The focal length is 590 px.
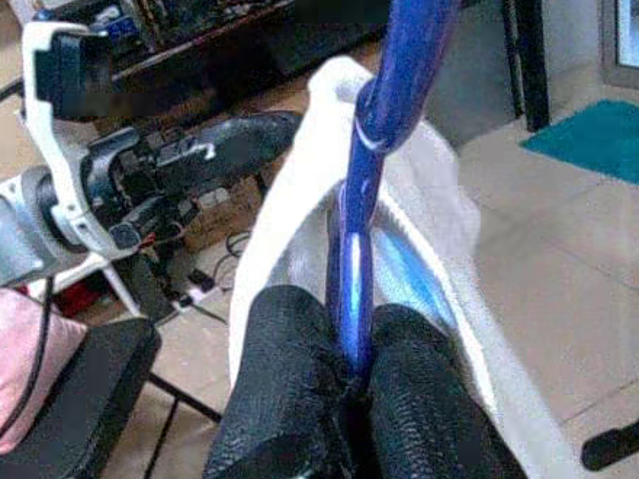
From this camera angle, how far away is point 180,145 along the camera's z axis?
0.997 feet

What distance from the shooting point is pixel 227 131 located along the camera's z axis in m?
0.294

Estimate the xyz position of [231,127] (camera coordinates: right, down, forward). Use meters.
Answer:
(-0.044, -0.056, 0.294)

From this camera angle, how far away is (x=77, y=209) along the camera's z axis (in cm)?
29.9

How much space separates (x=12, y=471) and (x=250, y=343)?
2.947 feet

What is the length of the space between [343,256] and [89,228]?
0.796ft

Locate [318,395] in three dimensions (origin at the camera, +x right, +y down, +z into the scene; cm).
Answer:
(0.0, 1.8, 6.7)

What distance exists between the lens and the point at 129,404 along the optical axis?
0.858 m

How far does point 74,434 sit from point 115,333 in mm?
189

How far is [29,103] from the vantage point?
0.286 meters

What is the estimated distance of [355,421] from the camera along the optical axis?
0.226 ft

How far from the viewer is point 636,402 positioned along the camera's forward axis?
925 millimetres

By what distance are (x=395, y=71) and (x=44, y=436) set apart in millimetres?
922

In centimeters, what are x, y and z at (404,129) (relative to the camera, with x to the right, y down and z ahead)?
(1.0, -1.3, 7.2)

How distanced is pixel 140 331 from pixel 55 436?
0.200 meters

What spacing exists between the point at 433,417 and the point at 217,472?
0.081 ft

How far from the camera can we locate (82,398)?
0.862 metres

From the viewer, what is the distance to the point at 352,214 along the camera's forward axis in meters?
0.082
